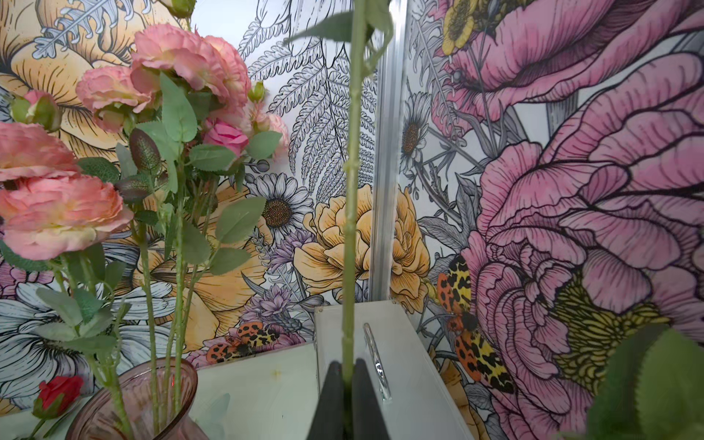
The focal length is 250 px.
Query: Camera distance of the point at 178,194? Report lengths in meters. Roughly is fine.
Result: 0.23 m.
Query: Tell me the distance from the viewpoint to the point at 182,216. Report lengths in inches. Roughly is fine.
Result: 10 in.
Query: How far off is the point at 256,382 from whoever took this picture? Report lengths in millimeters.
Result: 494 mm.
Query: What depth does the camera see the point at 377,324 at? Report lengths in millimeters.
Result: 406 mm.
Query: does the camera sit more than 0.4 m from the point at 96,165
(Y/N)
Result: N.
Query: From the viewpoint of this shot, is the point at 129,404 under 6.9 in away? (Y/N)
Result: N.
